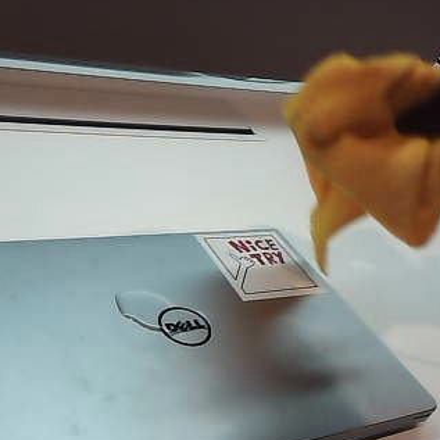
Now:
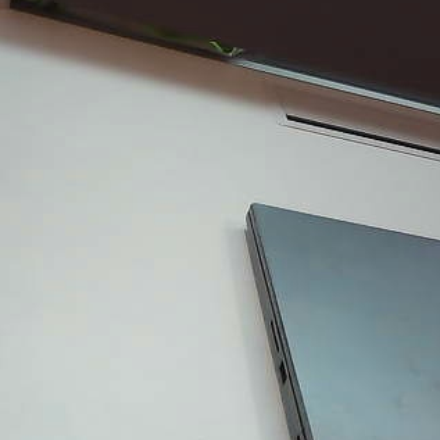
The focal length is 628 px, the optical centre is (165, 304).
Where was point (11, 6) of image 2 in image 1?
out of view
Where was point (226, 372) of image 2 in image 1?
out of view
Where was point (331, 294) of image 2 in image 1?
[8, 331]
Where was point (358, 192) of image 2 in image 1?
[37, 191]
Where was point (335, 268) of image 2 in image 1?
[11, 299]
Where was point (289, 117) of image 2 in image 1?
out of view
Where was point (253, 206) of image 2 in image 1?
out of view
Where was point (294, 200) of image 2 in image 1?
out of view
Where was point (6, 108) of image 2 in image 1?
out of view
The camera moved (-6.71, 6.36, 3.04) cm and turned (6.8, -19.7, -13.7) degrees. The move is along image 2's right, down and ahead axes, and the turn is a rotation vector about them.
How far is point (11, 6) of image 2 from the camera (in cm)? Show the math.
In image 1: out of view, so can't triangulate
Estimated depth ≈ 70.4 cm
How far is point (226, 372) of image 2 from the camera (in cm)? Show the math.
In image 1: out of view, so can't triangulate
Estimated depth ≈ 33.3 cm
